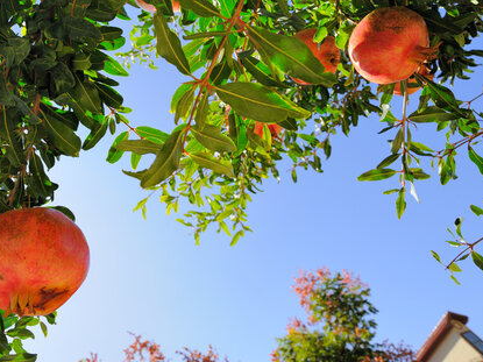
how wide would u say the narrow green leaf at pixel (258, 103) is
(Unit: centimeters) The width of the narrow green leaf at pixel (258, 103) is 2.1 centimeters.
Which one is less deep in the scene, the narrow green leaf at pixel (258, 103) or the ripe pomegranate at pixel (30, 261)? When the narrow green leaf at pixel (258, 103) and the ripe pomegranate at pixel (30, 261) are compared by distance to the camera, the closer is the narrow green leaf.
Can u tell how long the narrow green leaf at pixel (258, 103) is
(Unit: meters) The overall length of the narrow green leaf at pixel (258, 103) works out to 0.060 meters.
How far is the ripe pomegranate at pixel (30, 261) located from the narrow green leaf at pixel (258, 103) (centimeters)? The 3D distance between the ripe pomegranate at pixel (30, 261) and the narrow green leaf at pixel (258, 103) comes to 22.8 centimeters.
